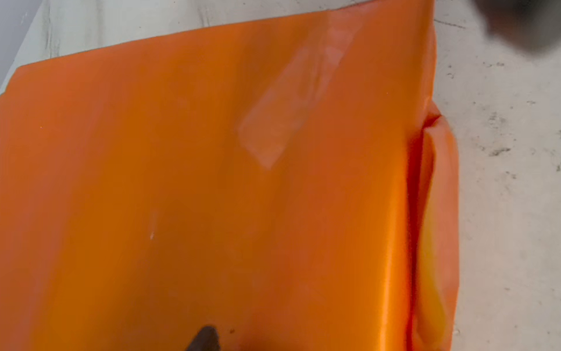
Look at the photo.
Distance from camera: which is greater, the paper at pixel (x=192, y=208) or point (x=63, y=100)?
point (x=63, y=100)
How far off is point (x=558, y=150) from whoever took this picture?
14.4 centimeters
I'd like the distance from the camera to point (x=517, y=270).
14.1 centimeters
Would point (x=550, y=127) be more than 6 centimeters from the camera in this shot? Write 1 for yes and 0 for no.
1
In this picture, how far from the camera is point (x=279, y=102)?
11.6 centimeters
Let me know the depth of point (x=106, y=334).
12.0 centimeters
